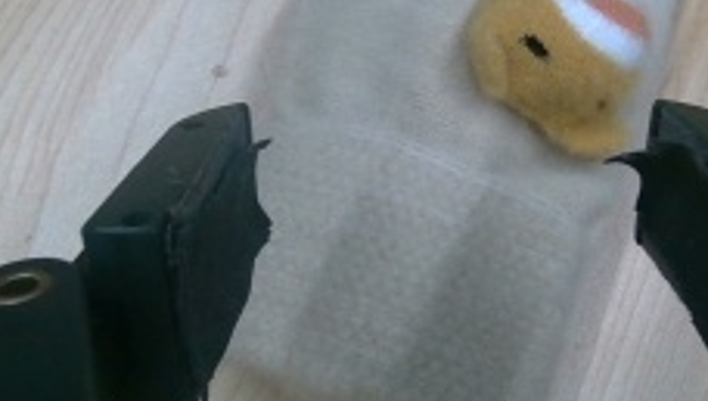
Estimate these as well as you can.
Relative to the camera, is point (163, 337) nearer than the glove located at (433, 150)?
yes
